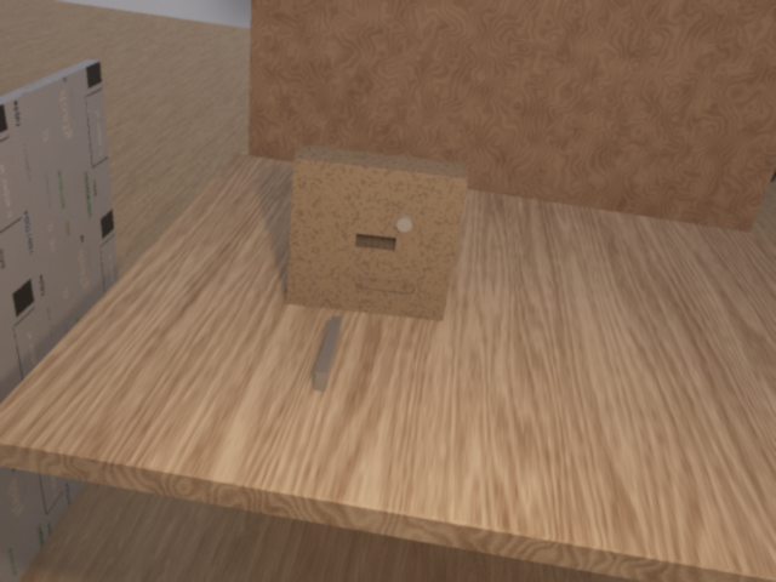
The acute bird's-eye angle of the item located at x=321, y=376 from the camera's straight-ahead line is 1°.
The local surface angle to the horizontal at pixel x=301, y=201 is 90°.
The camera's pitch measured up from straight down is 60°.
